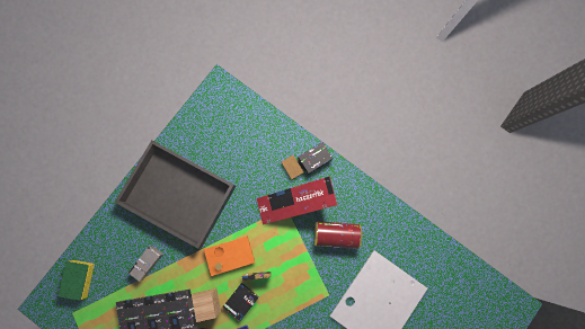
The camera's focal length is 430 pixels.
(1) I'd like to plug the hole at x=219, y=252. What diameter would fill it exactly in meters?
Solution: 0.027
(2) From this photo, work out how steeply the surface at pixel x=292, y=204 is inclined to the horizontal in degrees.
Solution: 32
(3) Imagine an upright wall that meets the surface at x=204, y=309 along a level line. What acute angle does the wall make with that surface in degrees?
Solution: 90
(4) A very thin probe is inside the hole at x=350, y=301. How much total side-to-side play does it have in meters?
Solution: 0.026
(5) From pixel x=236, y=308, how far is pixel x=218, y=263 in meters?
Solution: 0.127
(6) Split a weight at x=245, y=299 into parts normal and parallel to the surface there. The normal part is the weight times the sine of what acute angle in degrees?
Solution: 90
